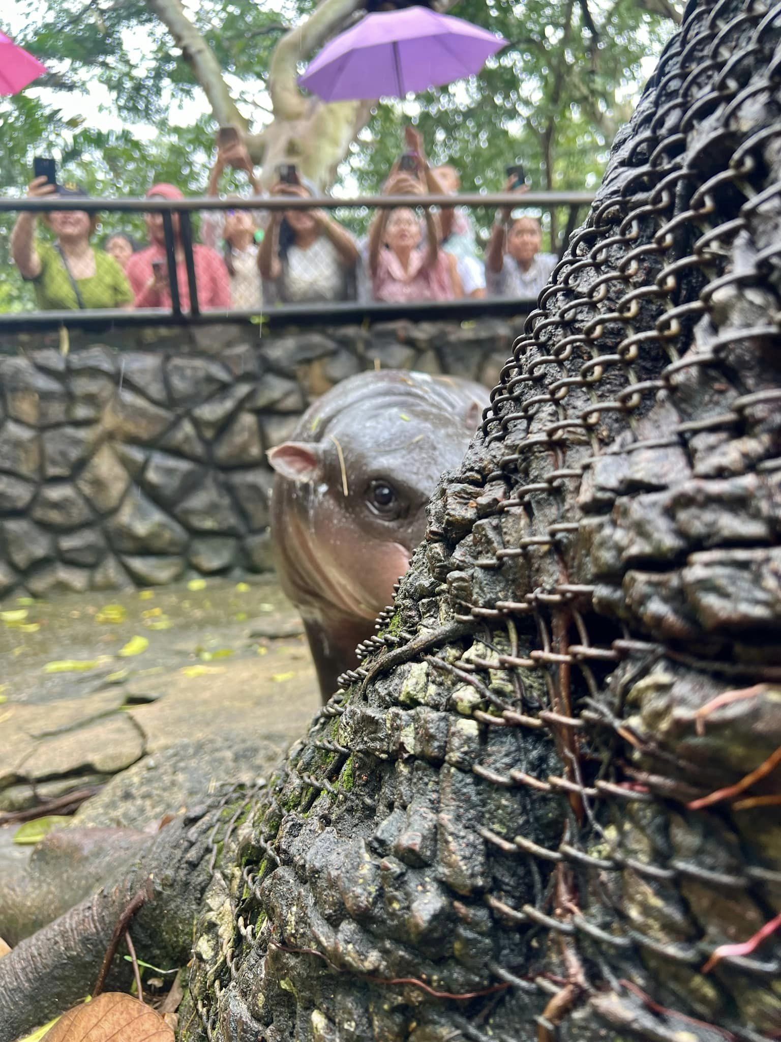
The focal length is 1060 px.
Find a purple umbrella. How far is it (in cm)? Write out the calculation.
Location: (399, 55)
Endpoints: (301, 76), (501, 36)
Apparent span = √((501 − 301)² + (76 − 36)²) = 204 px
Real span ≈ 96.4 cm
Distance = focal length × real span / apparent span = 1060 × 96.4 / 204 = 500.9 cm
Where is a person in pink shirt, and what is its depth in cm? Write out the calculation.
Location: (408, 252)
Endpoints: (391, 177), (419, 299)
Apparent span = √((419 − 391)² + (299 − 177)²) = 125 px
Real span ≈ 56.4 cm
Distance = focal length × real span / apparent span = 1060 × 56.4 / 125 = 478.3 cm
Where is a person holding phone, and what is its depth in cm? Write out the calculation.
Location: (236, 223)
Endpoints: (226, 127), (245, 307)
Apparent span = √((245 − 226)² + (307 − 127)²) = 181 px
Real span ≈ 81.1 cm
Distance = focal length × real span / apparent span = 1060 × 81.1 / 181 = 475.0 cm
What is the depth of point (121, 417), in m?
4.485
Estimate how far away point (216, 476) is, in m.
4.610
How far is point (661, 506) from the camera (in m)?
1.702
